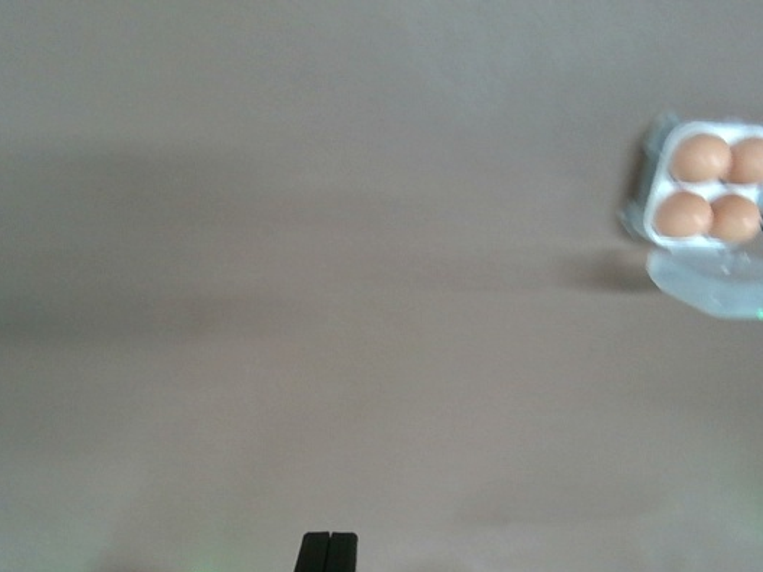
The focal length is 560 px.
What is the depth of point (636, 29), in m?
0.431
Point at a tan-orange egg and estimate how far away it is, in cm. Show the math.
Position in the image: (757, 162)
Edge pixels: (755, 137), (755, 184)
Span in the image = 184 − 137 = 47 px
Actual span ≈ 3.6 cm
Distance = focal length × actual span / span in the image = 560 × 3.6 / 47 = 42.9 cm
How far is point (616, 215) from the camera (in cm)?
50.0
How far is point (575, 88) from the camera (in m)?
0.446
